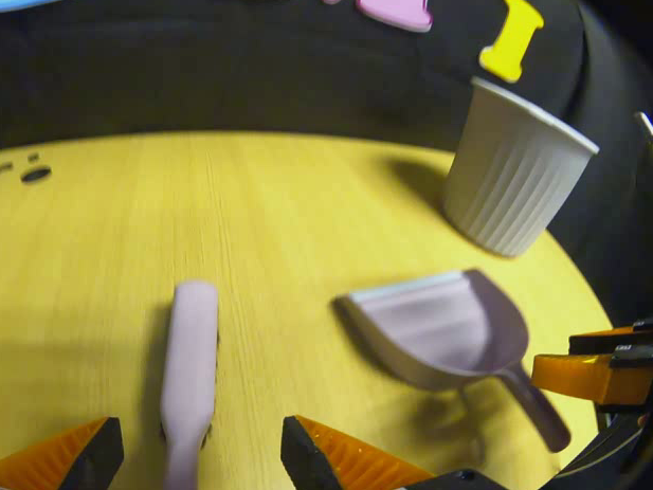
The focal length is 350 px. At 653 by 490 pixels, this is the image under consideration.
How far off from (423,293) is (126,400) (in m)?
0.318

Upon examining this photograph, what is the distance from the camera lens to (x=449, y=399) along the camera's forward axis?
0.285m

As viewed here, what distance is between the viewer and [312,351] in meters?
0.286

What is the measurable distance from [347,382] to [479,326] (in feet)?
0.612

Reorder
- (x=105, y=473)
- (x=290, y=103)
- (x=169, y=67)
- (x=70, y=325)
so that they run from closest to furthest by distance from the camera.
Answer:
1. (x=105, y=473)
2. (x=70, y=325)
3. (x=169, y=67)
4. (x=290, y=103)

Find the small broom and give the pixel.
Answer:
(188, 383)

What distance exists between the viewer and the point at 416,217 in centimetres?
51.2

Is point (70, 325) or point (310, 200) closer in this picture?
point (70, 325)

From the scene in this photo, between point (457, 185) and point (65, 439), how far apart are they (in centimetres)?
53.8

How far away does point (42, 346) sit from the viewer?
0.199m

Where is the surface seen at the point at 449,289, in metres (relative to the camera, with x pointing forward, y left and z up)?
(0.385, -0.151, -0.054)

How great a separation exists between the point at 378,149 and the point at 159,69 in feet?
1.487

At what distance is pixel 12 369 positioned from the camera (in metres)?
0.169

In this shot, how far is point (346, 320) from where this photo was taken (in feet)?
1.065

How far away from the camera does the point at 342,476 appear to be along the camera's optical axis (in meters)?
0.092

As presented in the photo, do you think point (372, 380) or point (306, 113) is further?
point (306, 113)

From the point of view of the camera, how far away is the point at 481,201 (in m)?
0.451

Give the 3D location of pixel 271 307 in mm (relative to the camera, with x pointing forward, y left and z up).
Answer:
(311, 50, -66)
